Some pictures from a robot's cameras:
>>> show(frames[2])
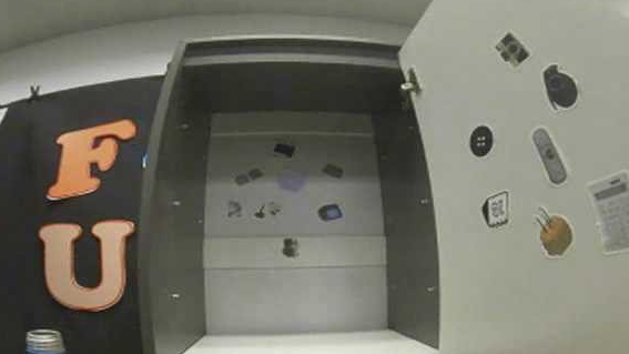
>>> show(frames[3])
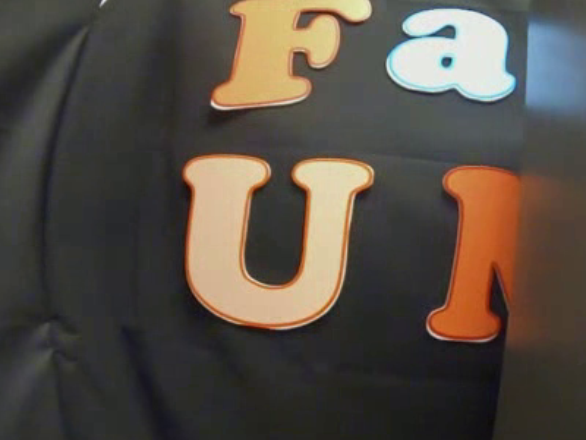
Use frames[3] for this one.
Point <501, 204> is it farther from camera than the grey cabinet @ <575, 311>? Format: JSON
{"estimate": true}
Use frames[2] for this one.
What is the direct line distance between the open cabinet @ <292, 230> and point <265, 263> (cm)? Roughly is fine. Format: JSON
{"estimate_cm": 10}
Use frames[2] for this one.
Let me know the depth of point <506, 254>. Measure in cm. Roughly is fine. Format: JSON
{"estimate_cm": 30}
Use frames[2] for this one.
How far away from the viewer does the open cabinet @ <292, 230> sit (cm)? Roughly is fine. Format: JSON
{"estimate_cm": 76}
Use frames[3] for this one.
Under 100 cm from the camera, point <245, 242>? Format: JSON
{"estimate": true}
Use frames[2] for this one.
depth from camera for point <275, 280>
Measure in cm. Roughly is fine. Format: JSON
{"estimate_cm": 71}
